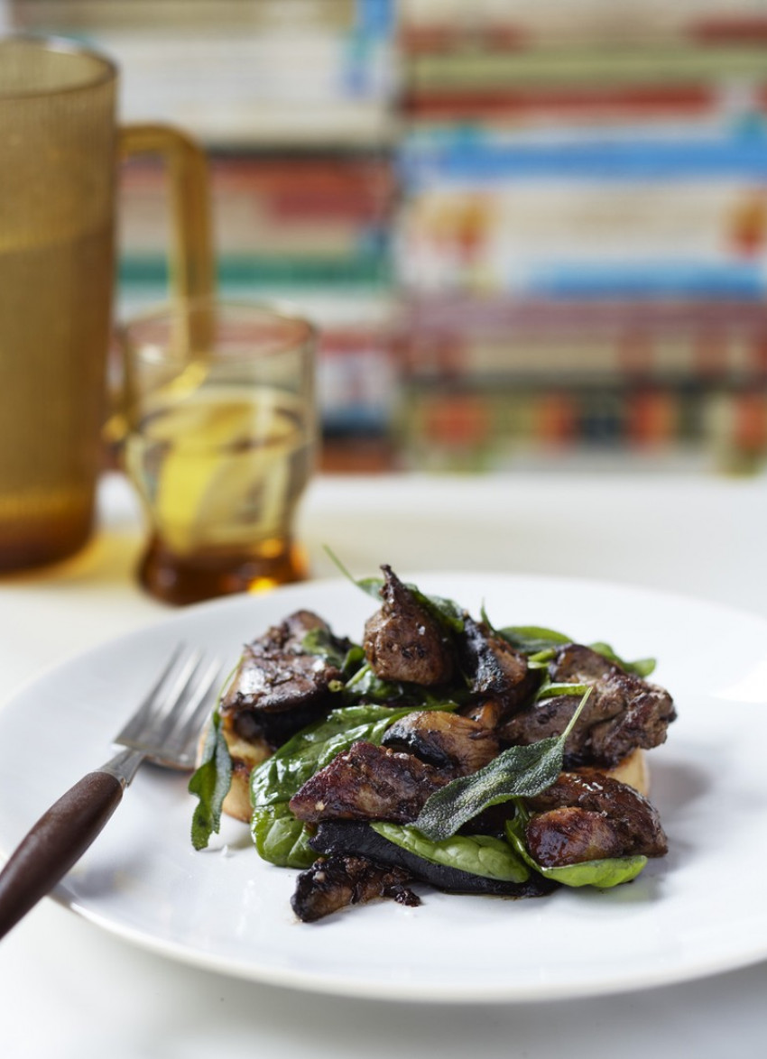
How far is the glossy browned meat at x=601, y=716 from me, looking through this camera?
A. 230 centimetres
B. 144 centimetres
C. 90 centimetres
D. 56 centimetres
D. 56 centimetres
What depth would a depth sensor at the camera report for the green spinach leaf at x=318, y=750?
A. 213 centimetres
B. 57 centimetres
C. 110 centimetres
D. 29 centimetres
B. 57 centimetres
Which is more close to camera, the amber glass tumbler at x=219, y=444 or the fried sage leaf at x=496, y=783?
A. the fried sage leaf
B. the amber glass tumbler
A. the fried sage leaf
What's the range from the camera to the pitcher handle at x=182, y=202?
A. 40 centimetres
B. 80 centimetres
B. 80 centimetres
So how far away from us is the dark mushroom slice at x=415, y=864 in this picture?
A. 28 centimetres
B. 53 centimetres
B. 53 centimetres
